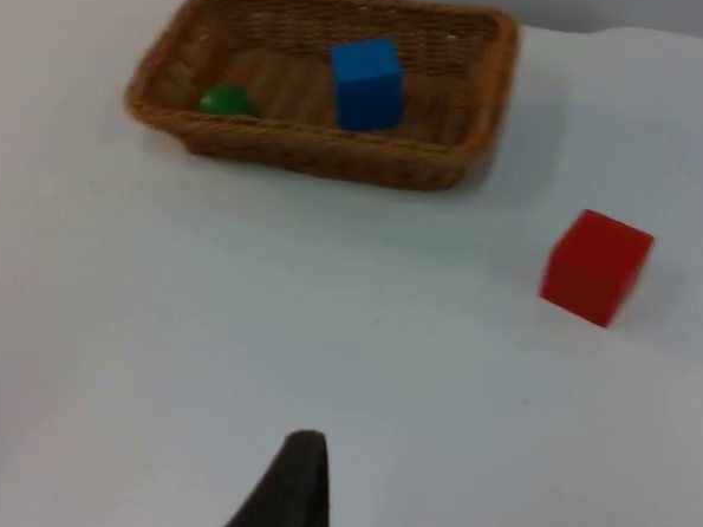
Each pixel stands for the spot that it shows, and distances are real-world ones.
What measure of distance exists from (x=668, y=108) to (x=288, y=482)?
0.615 metres

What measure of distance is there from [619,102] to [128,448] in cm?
48.3

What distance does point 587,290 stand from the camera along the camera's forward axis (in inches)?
17.82

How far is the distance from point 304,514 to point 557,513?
339 millimetres

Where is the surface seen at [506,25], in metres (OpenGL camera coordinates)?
(0.126, 0.194, -0.597)

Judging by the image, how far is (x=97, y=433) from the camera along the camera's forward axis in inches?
17.10

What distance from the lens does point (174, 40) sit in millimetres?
615

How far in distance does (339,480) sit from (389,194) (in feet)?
0.789

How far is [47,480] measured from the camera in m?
0.415

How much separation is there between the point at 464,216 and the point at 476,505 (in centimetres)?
22.6

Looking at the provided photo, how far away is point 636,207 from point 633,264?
0.115m

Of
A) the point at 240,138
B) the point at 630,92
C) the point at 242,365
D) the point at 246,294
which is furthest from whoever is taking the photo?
the point at 630,92

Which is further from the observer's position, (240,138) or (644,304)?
(240,138)

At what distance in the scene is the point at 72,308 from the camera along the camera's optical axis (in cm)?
50.1

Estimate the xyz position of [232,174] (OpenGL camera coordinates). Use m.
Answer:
(-0.097, 0.072, -0.588)

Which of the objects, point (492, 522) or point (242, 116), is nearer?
point (492, 522)

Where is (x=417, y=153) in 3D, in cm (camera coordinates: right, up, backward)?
(4.6, 7.7, -50.4)

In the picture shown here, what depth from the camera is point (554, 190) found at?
1.826 feet

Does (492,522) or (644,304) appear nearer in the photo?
(492,522)

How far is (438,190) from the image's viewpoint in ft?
1.846

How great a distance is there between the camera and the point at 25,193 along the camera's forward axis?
584 millimetres

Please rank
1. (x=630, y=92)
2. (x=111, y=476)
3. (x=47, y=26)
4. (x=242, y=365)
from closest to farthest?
(x=111, y=476), (x=242, y=365), (x=630, y=92), (x=47, y=26)

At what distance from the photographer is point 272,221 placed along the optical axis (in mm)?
549
